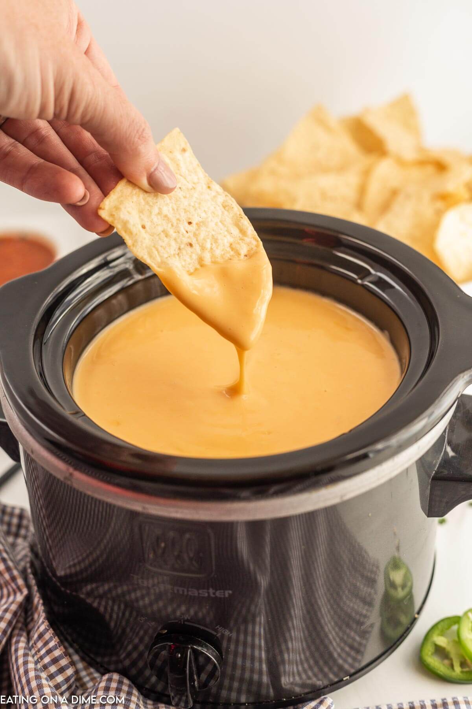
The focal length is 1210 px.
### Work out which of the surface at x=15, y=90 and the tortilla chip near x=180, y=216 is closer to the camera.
The surface at x=15, y=90

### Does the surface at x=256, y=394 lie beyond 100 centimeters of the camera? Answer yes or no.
No

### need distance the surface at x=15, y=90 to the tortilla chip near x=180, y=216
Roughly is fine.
About 9 centimeters

